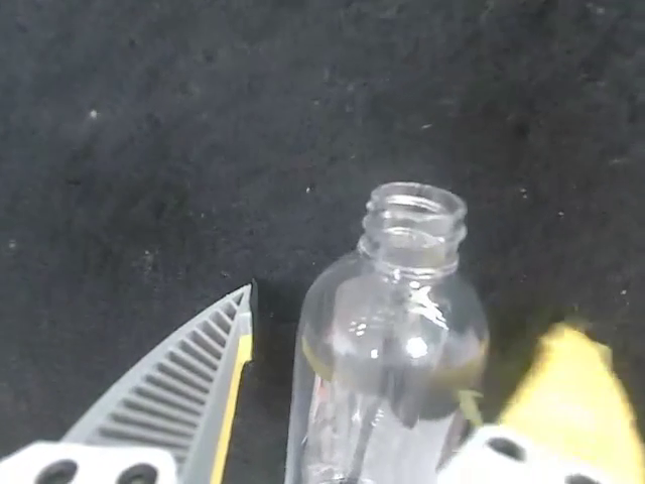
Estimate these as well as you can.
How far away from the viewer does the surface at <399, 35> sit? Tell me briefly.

Around 0.099 m.

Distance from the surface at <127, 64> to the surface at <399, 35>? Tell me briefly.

My estimate is 0.059 m.

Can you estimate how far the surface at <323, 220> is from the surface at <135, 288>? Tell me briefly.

I'd say 0.054 m.

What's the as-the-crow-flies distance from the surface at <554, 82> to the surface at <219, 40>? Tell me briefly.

~0.075 m

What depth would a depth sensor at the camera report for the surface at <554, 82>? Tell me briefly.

0.104 m.

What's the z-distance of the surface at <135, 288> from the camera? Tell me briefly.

The surface at <135, 288> sits about 0.124 m away.

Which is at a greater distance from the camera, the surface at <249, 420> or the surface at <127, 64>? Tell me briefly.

The surface at <249, 420>, I'd say.

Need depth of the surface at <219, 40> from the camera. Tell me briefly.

About 0.098 m from the camera.

